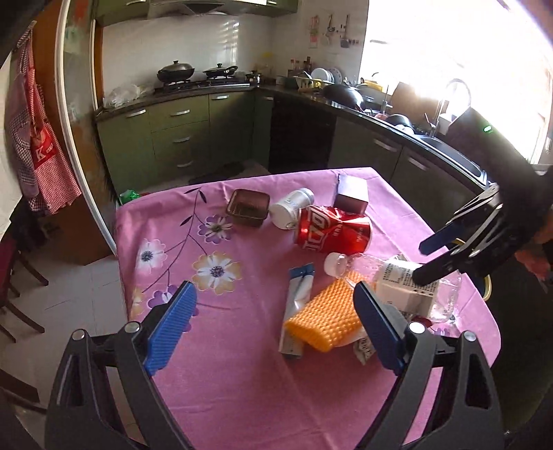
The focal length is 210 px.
Please report the distance between the lens and the pink desk at (242, 363). 197 millimetres or so.
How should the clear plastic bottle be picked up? Grip it gently around its body so the thin plastic doesn't get crushed.
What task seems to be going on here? Robot arms seem to be picking up or sorting items on a table.
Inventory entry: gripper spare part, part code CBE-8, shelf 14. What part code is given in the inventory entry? CBE-8
How much distance separates the camera from point (440, 194)? 660 millimetres.
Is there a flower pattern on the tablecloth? Yes, the tablecloth has a flower pattern on it.
